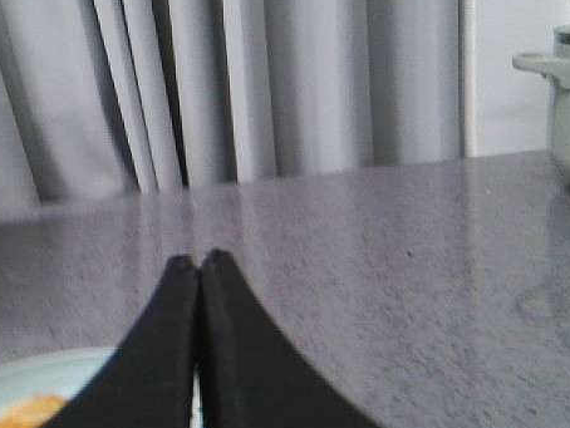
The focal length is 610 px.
- Whether the bread at (20, 418) is to the gripper's right. (Y/N)
- N
- how far do I still have to push forward to be even with the bread at (20, 418)
- 10.2 centimeters
- For the tool to point directly at the bread at (20, 418), does it move up or down in the camera picture?
- Down
